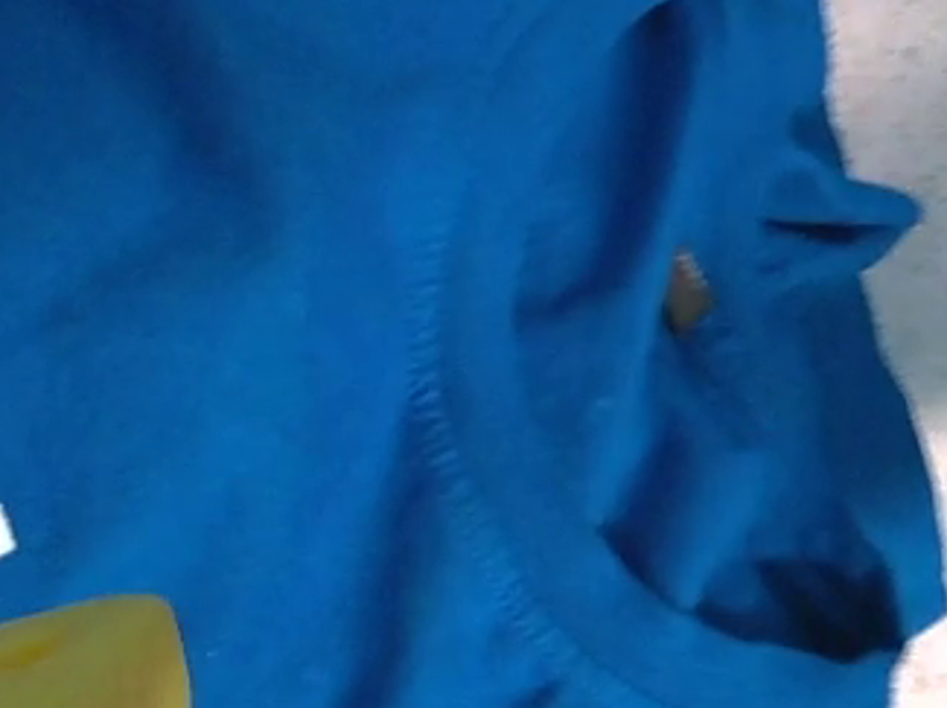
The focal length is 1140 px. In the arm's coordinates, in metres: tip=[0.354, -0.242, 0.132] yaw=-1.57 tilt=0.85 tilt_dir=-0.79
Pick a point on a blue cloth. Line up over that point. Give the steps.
Blue cloth: pixel (234, 83)
Spot straight below the gripper: (204, 519)
Offset right in the picture ≈ 0.001 m
Offset up in the picture ≈ 0.064 m
Picture right, in the arm's axes = (cos(yaw), sin(yaw)) = (cos(-1.57), sin(-1.57)) = (0.001, -1.000)
Picture up, in the arm's axes = (-sin(yaw), cos(yaw)) = (1.000, 0.001)
Move = offset right · picture right + offset up · picture up = 0.001 · (0.001, -1.000) + 0.064 · (1.000, 0.001) = (0.064, -0.001) m
New position = tip + move = (0.354, -0.242) + (0.064, -0.001) = (0.418, -0.243) m
Distance to move = √(0.064² + (-0.001)²) = 0.064 m
Lined up already (within 0.02 m)? 0.064 ≥ 0.02, so no
